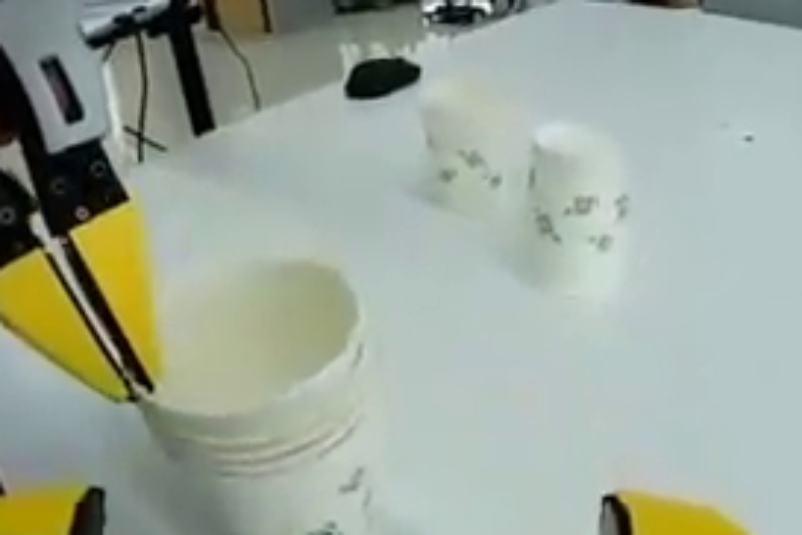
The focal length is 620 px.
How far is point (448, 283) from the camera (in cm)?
37.2
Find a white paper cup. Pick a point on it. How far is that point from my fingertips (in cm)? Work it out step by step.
Where the fingertips would meet: at (399, 456), depth ~ 12.8 cm
White paper cup: at (574, 166), depth ~ 31.6 cm
Forward = object depth - fingertip depth = 31.6 - 12.8 = 18.8 cm
Right of the fingertips ~ 11.0 cm
Down from the fingertips ~ -7.6 cm
Distance = sqrt(forward**2 + right**2 + down**2) = sqrt(18.8**2 + 11.0**2 + (-7.6)**2) = 23.1 cm
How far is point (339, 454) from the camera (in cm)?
16.8
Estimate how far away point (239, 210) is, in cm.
50.4
